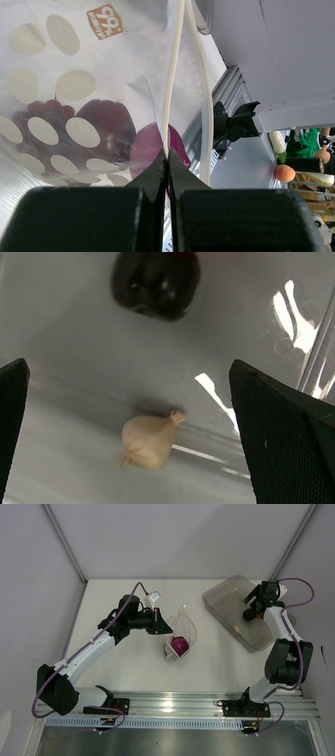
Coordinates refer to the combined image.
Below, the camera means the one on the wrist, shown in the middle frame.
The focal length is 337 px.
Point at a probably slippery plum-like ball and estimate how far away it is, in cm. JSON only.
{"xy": [156, 275], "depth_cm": 22.6}
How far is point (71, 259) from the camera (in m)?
0.30
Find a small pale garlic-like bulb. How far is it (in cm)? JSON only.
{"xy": [149, 440], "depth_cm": 25.7}
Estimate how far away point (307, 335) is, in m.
0.26
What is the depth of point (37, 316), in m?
0.32
